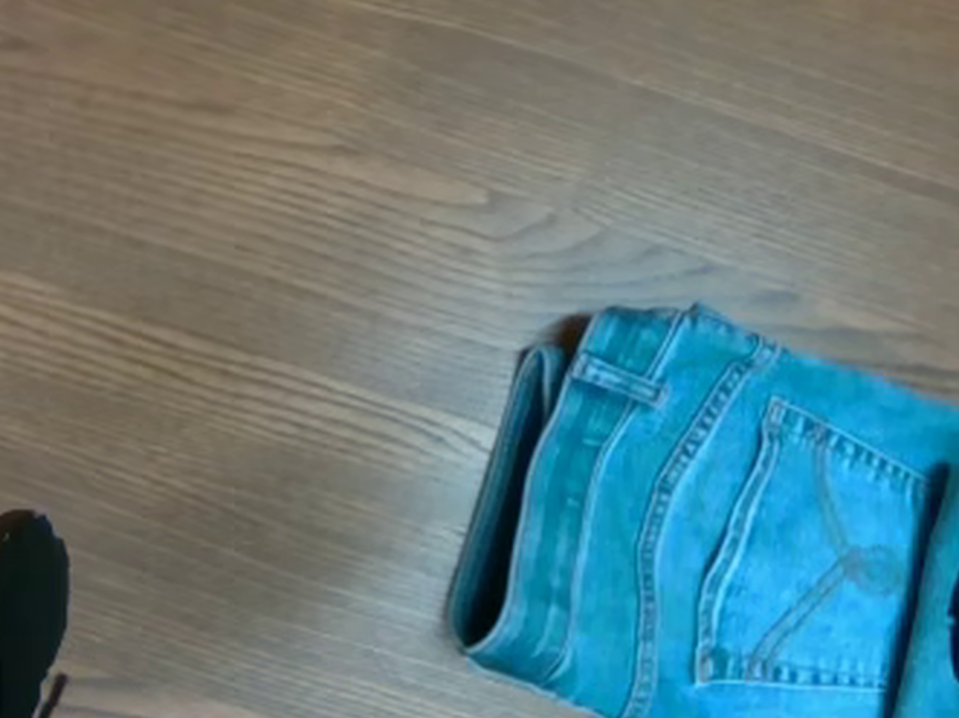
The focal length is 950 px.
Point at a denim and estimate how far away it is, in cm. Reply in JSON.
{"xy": [740, 505], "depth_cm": 48.6}
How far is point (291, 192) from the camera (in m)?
0.508
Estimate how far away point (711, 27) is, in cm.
57.0
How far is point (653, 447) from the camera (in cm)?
48.6
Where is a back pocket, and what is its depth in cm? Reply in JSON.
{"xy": [806, 583], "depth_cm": 48.5}
